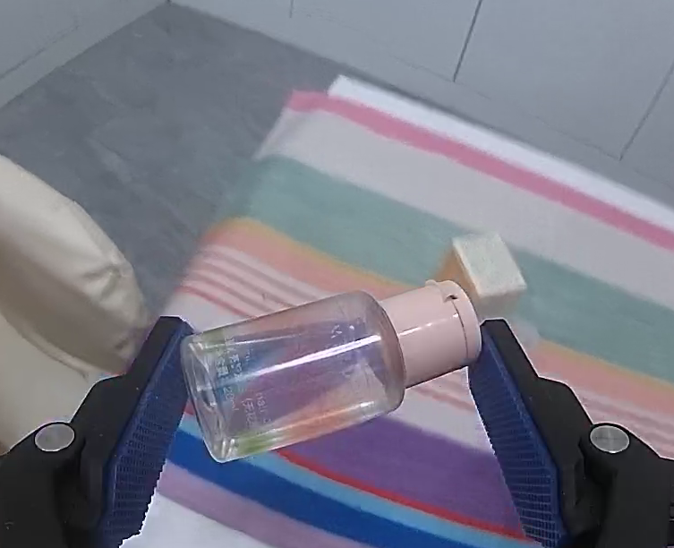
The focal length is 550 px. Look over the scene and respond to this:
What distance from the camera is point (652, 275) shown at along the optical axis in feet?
1.585

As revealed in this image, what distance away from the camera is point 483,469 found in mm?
349

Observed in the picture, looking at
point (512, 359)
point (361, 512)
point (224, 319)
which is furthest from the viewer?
point (224, 319)

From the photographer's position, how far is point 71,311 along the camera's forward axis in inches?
13.67

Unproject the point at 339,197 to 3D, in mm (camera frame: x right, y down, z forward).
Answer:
(2, -66, 472)

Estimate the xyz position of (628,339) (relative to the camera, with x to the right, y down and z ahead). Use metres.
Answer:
(0.253, 0.065, 0.432)

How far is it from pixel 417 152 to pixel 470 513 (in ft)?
1.117

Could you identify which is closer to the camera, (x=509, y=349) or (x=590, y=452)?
(x=590, y=452)

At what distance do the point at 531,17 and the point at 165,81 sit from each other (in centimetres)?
88.7

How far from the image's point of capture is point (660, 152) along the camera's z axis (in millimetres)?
1162

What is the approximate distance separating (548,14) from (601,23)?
4.86 inches

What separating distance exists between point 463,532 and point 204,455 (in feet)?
0.558

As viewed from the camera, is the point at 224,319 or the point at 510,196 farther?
the point at 510,196

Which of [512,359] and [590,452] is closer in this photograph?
[590,452]

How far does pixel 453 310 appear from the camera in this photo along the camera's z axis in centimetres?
11.2

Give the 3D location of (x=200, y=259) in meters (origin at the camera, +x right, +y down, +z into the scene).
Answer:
(-0.104, -0.010, 0.413)

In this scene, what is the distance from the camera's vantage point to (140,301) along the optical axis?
36.7cm

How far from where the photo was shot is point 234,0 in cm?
138.2

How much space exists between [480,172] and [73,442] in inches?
19.74

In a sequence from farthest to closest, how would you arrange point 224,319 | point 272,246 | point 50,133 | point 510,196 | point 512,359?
point 50,133 > point 510,196 > point 272,246 > point 224,319 > point 512,359

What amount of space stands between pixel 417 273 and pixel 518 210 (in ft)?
0.455

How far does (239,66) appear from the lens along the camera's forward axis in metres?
1.324

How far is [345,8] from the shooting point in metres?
1.269
